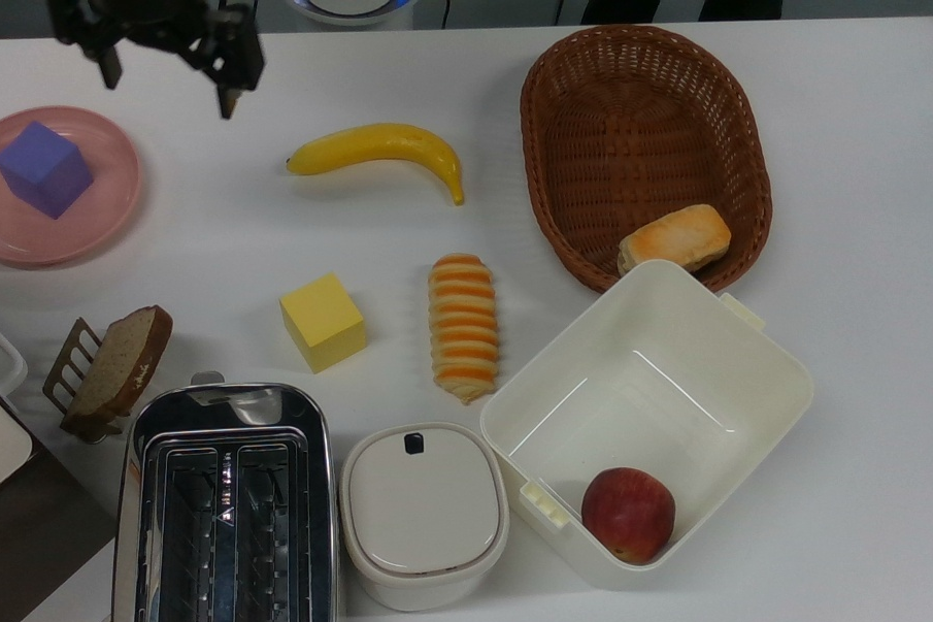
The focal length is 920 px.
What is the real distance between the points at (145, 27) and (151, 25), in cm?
0.5
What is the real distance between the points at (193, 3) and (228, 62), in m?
0.066
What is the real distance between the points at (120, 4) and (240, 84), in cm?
10.5
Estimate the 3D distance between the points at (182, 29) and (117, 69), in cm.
10.9
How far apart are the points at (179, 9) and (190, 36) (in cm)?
3.3
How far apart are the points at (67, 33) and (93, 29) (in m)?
0.020
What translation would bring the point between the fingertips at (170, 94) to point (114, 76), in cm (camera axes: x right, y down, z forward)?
-4.2, -1.2, -0.6
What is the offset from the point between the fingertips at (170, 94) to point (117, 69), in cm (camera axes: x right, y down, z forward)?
-4.0, -1.7, -0.6
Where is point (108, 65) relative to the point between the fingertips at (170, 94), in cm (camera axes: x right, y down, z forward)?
-4.1, -1.5, -2.2
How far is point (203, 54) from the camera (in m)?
0.654
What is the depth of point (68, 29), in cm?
65.8
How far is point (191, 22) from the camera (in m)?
0.623
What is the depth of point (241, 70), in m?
0.653
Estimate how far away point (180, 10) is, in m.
0.605
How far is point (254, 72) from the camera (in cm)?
66.9
